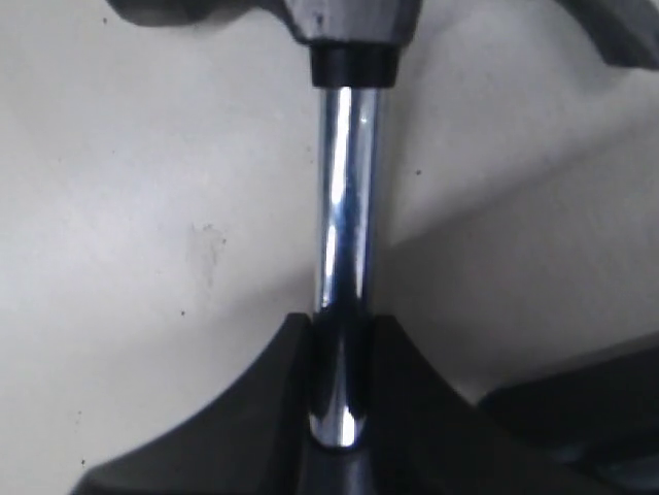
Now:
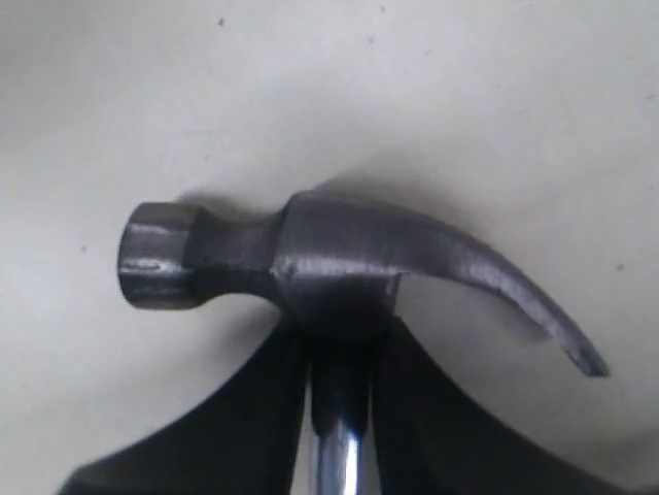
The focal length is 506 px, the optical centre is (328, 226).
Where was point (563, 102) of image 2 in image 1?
out of view
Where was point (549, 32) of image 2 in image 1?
out of view
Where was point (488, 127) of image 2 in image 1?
out of view
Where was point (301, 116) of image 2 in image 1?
out of view
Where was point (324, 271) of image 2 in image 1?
out of view
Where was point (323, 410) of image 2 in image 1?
on the gripper
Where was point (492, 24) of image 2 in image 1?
out of view
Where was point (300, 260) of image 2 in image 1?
out of view
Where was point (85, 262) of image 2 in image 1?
[90, 27]
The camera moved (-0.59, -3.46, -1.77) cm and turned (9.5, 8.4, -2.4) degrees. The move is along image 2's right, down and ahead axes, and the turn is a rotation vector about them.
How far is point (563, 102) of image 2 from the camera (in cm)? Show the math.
Same point in image 1: out of view, so can't triangulate
Depth by eye: about 10.9 cm
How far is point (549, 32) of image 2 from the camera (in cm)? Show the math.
Same point in image 1: out of view, so can't triangulate
Depth by eye: about 10.7 cm
